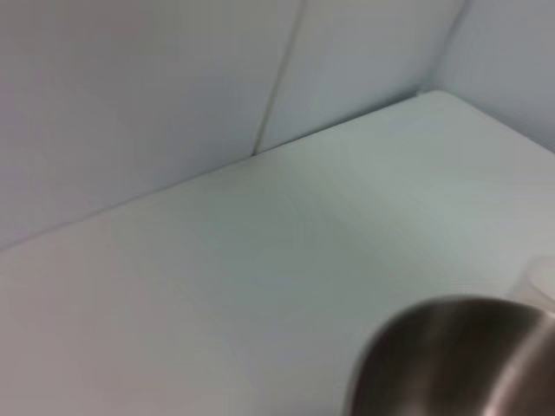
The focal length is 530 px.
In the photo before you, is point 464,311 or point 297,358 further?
point 297,358

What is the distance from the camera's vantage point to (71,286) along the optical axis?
0.332 m

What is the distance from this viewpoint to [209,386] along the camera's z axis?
1.000 feet

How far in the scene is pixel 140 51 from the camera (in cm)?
31.8

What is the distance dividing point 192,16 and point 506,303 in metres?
0.249

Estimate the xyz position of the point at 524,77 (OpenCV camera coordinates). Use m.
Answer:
(0.330, -0.174, 0.698)

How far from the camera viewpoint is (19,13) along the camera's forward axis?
0.822 ft

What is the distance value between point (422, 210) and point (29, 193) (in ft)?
1.122

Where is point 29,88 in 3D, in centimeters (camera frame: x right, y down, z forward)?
(-12.7, -6.4, 28.0)

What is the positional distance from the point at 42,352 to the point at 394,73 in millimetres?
502

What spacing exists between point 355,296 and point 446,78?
476 millimetres

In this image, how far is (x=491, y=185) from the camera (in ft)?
1.893

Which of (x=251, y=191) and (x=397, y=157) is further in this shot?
(x=397, y=157)

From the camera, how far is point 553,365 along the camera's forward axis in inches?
11.78

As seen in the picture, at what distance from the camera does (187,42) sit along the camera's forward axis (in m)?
0.343

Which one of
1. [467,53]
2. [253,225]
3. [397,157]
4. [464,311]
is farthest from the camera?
[467,53]

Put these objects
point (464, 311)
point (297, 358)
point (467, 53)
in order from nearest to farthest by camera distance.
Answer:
point (464, 311)
point (297, 358)
point (467, 53)

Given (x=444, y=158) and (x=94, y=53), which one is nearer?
(x=94, y=53)

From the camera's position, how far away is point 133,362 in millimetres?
304

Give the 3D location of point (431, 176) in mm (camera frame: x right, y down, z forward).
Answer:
(168, -36, 558)

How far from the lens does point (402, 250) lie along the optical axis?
17.62 inches

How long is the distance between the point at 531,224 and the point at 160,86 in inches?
15.53

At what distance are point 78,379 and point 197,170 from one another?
0.203m
